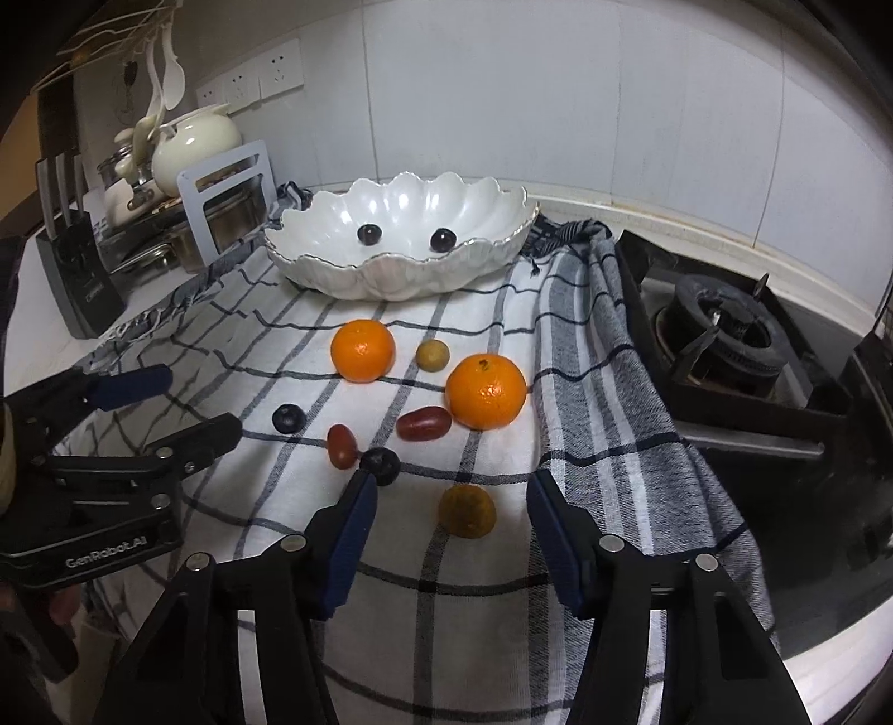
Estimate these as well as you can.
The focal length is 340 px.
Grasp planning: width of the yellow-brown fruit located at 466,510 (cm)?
About 2.8 cm
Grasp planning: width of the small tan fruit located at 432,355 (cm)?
About 2.4 cm
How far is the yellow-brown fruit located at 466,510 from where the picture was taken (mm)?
About 152 mm
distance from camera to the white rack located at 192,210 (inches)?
About 12.3 in
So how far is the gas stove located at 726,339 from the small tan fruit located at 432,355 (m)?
About 0.210 m
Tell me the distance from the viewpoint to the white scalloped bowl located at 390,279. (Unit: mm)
About 242 mm
